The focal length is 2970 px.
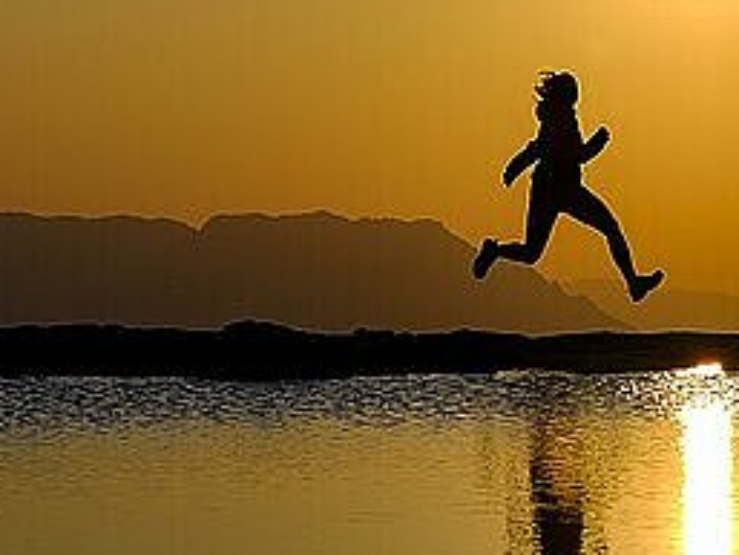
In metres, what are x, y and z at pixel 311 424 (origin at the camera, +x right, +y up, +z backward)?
(-0.48, -1.24, -25.08)

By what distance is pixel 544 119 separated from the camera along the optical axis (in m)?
28.2

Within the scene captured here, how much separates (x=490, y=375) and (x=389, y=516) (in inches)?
521

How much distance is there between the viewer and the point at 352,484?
19.7 meters

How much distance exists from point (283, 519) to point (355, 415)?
8.37 m

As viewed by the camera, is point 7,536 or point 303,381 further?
point 303,381

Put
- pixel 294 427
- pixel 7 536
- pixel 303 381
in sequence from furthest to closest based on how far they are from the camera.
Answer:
pixel 303 381 > pixel 294 427 > pixel 7 536

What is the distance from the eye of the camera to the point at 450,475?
66.2 feet

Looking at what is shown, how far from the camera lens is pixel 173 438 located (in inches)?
936

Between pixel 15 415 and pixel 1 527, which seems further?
pixel 15 415

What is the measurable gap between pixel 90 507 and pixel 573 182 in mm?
10882

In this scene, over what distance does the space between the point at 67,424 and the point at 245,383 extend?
476cm

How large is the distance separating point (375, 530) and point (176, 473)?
4043mm

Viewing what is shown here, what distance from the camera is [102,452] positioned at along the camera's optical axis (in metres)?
22.4

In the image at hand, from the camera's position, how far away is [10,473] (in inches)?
810

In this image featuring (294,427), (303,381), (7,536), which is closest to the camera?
(7,536)

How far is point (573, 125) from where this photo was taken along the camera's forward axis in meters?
28.2

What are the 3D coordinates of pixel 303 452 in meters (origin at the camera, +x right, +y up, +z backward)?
(-0.50, -1.31, -22.26)

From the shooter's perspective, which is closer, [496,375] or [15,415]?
[15,415]

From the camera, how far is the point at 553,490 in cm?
1915

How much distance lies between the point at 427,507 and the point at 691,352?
14947 millimetres

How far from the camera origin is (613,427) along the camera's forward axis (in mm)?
24721

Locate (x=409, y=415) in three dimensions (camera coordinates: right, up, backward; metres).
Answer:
(0.35, -1.20, -25.87)
